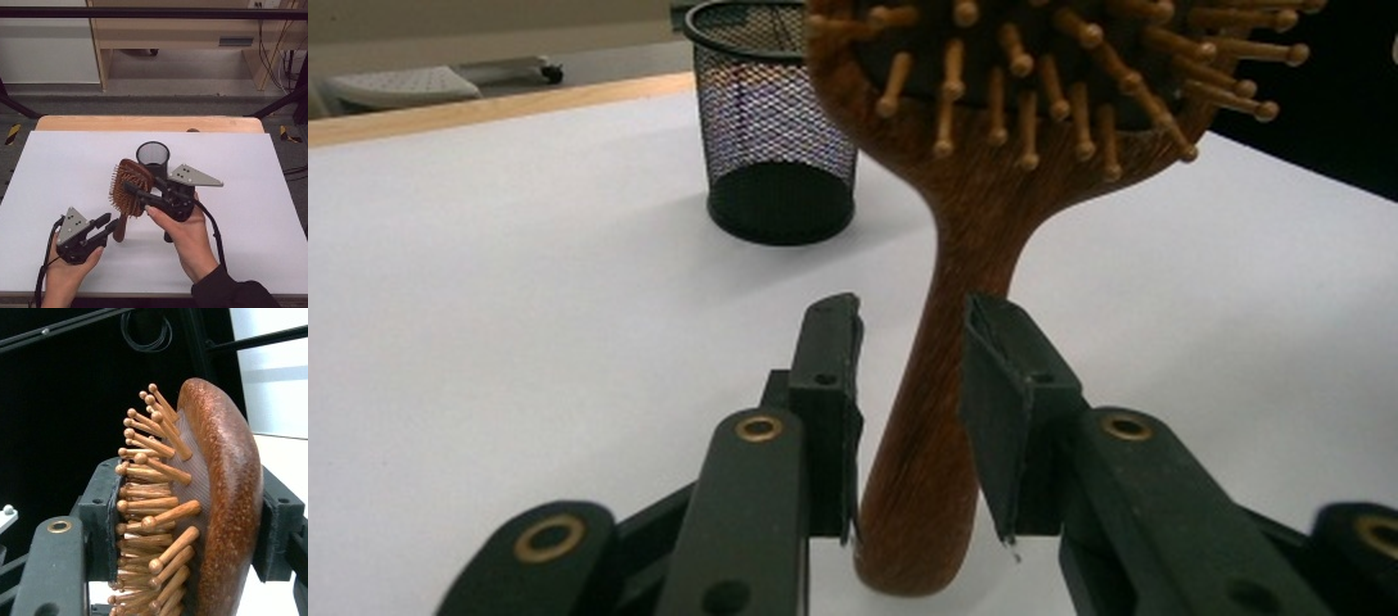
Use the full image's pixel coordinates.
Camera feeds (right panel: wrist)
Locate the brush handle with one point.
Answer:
(939,386)

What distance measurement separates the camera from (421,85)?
1.509 metres

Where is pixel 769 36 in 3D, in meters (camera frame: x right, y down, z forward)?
(-0.041, -0.134, 0.274)

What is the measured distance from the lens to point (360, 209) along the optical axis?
28.3cm

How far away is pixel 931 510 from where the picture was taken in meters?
0.136

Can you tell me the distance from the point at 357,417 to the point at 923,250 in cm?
24.6

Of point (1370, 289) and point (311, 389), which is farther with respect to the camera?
point (1370, 289)

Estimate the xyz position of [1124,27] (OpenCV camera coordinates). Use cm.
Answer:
(4.0, -4.2, 8.3)

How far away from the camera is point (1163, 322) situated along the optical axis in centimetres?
27.2

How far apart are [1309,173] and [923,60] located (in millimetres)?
486

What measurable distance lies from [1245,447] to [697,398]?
0.701 feet

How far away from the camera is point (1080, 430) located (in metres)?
0.066

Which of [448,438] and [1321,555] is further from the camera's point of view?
[448,438]

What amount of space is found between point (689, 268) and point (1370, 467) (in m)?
0.297

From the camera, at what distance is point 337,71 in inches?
42.41

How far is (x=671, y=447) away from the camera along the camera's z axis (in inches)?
7.68

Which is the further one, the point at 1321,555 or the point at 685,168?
the point at 685,168

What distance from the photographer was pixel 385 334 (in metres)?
0.222
